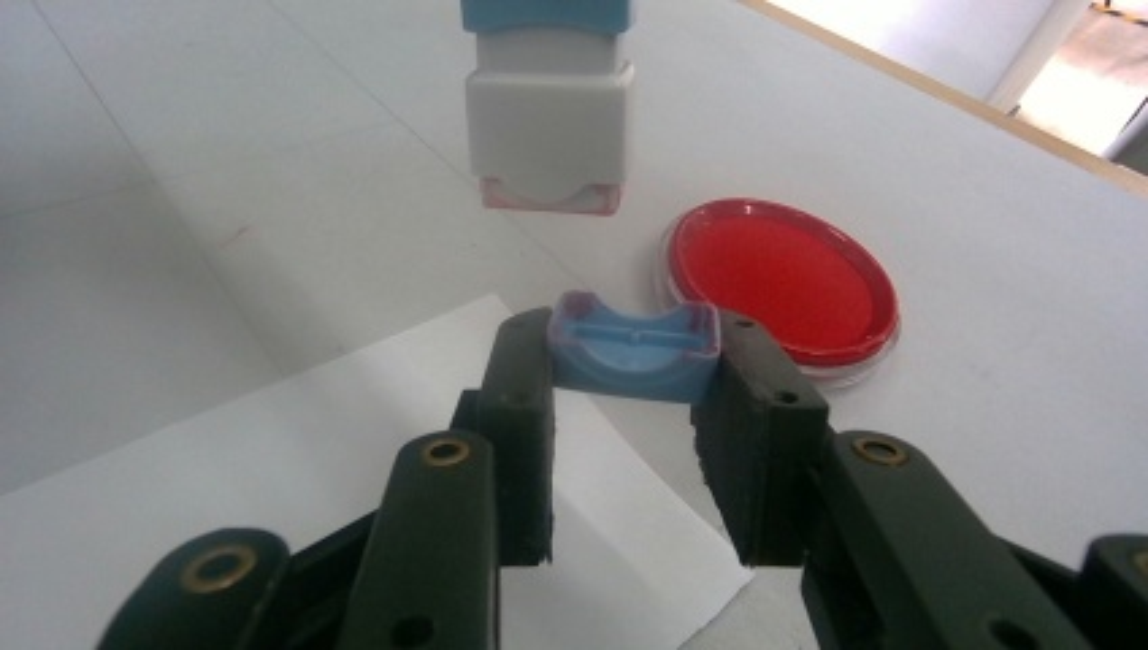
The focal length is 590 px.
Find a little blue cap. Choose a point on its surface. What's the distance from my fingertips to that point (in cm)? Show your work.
Where the fingertips would meet: at (619, 358), depth ≈ 11.2 cm
Little blue cap: at (634, 350), depth ≈ 7.9 cm
Forward = object depth - fingertip depth = 7.9 - 11.2 = -3.3 cm
Right of the fingertips ≈ -0.1 cm
Down from the fingertips ≈ -0.3 cm
Straight-line distance = √(forward² + right² + down²) = √((-3.3)² + (-0.1)² + (-0.3)²) = 3.3 cm
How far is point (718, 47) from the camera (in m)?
0.35
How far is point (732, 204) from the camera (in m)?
0.21
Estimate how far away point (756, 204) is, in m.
0.21
